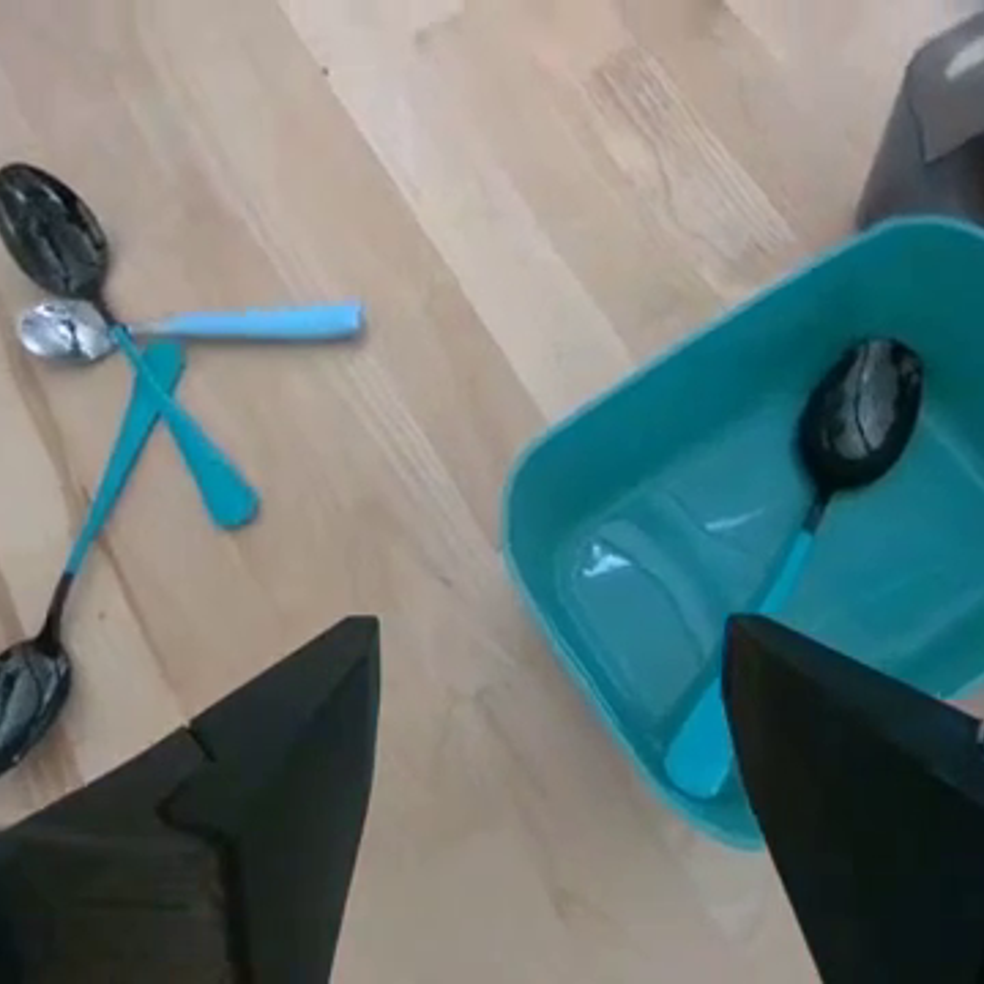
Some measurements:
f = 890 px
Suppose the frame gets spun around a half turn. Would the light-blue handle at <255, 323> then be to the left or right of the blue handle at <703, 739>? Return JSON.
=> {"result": "right"}
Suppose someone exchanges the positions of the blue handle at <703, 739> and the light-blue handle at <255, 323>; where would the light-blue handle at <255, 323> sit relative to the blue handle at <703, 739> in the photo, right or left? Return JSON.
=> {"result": "right"}
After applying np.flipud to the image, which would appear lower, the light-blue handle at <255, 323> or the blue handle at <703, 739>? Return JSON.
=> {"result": "the light-blue handle"}
